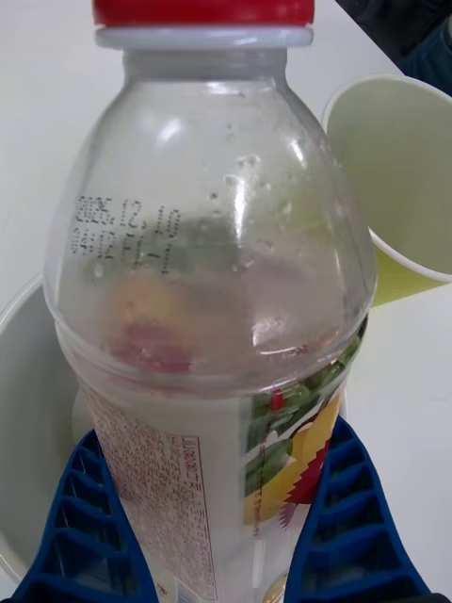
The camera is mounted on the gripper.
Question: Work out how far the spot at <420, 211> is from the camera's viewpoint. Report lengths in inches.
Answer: approximately 16.0 in

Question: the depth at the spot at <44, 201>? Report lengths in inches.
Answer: approximately 16.1 in

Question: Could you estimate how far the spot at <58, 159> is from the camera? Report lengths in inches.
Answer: approximately 16.9 in

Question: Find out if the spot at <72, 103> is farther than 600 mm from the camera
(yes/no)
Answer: no

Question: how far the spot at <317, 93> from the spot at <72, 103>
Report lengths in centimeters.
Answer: approximately 39.9 cm

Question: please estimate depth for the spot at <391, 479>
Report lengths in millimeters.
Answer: approximately 458 mm

